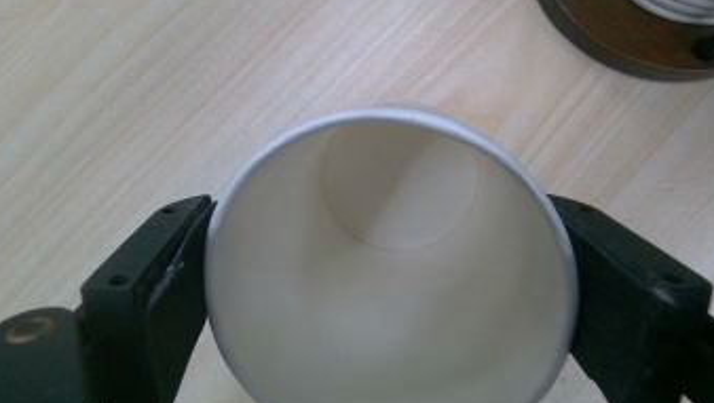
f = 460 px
Q1. Camera-to-surface at [3, 98] range?
[a] 31.1 cm
[b] 54.4 cm
[c] 17.7 cm
[d] 10.1 cm
A1. c

Q2. What is the Euclidean distance between the surface at [271, 351] and the surface at [3, 98]?
[a] 17.2 cm
[b] 8.6 cm
A2. a

Q3. The surface at [670, 72] and the surface at [271, 351]: which one is nearer to the camera?
[a] the surface at [670, 72]
[b] the surface at [271, 351]
A3. b

Q4. I want to know how far the surface at [102, 3] is from the surface at [305, 209].
[a] 13.7 cm
[b] 22.0 cm
A4. a

Q5. How distant is the surface at [531, 77] from the surface at [670, 72]?
[a] 3.1 cm
[b] 2.0 cm
[c] 4.6 cm
[d] 1.3 cm
A5. c

